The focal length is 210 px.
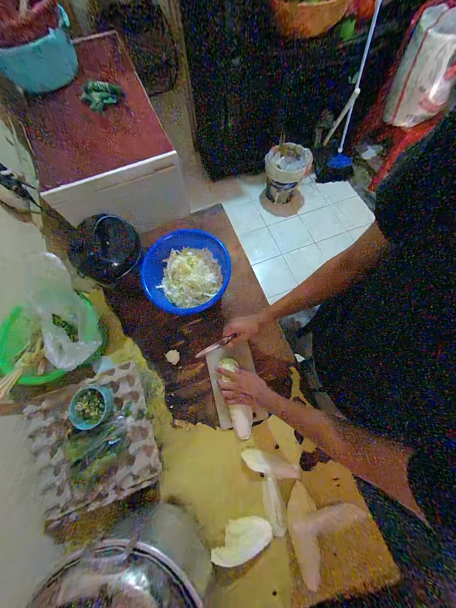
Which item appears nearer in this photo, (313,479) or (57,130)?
(313,479)

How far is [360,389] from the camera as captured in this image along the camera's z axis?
0.551 meters

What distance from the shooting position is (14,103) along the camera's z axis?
2.223 ft

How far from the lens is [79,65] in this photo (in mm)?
526

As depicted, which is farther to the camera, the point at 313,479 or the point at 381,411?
the point at 313,479

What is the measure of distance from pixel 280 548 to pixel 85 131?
138.1cm

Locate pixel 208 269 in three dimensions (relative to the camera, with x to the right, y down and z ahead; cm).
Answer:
(-6.6, -11.9, 70.5)

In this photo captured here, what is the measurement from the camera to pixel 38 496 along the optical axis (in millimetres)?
502

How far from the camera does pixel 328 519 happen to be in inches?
20.96

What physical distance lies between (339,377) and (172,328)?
53.1 cm

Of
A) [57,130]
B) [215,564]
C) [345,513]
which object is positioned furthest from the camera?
[57,130]

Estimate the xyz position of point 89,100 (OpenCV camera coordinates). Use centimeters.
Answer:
(-42.0, -61.5, 62.7)

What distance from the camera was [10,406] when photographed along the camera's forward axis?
53.2 centimetres

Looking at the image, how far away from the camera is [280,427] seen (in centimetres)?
60.9

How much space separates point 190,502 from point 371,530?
18.01 inches

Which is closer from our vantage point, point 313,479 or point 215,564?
point 215,564

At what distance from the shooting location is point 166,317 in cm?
69.8

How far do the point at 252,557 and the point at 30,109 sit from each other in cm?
142.0

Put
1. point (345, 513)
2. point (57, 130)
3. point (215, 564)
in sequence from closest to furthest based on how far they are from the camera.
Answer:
point (215, 564)
point (345, 513)
point (57, 130)

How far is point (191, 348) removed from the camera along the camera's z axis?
71.0 centimetres

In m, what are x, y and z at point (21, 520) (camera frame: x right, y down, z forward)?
(-0.466, 0.489, 0.468)

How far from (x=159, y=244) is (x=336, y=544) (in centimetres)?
94.4

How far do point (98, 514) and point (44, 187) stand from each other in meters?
1.184
